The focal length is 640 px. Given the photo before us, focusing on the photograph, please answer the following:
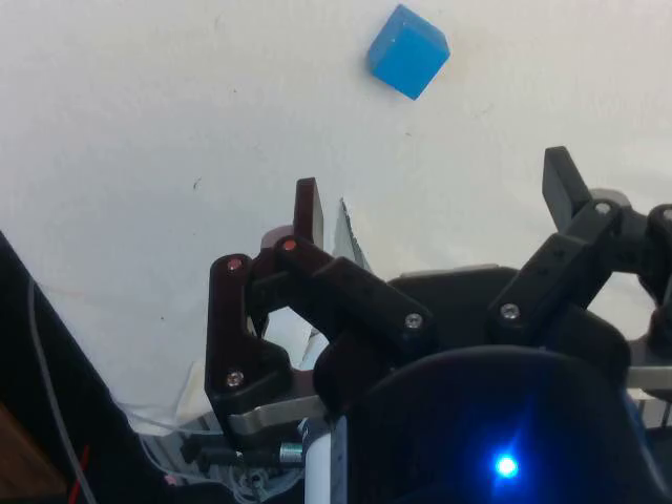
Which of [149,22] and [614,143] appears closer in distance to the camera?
[149,22]

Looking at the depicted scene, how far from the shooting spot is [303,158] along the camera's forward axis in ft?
2.140

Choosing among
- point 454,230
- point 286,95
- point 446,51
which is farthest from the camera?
point 454,230

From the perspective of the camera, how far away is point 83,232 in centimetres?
71.2

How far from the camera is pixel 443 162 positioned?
659 mm

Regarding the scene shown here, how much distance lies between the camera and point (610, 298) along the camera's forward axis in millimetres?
789

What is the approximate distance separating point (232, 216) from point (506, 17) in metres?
0.339

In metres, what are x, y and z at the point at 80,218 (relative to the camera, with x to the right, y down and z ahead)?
(-0.281, -0.048, 0.700)

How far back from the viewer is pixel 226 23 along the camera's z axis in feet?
1.843

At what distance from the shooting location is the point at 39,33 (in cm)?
56.6

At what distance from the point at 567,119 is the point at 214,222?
0.380 metres

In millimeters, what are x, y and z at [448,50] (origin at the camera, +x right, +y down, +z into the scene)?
(93, -178, 537)

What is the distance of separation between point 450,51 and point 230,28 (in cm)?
19.8

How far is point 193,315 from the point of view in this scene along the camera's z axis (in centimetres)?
80.0

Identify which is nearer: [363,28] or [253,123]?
[363,28]

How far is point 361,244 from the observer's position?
0.728 metres

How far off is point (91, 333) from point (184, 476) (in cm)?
34.5

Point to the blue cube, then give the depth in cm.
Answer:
[407,50], 53.3 cm
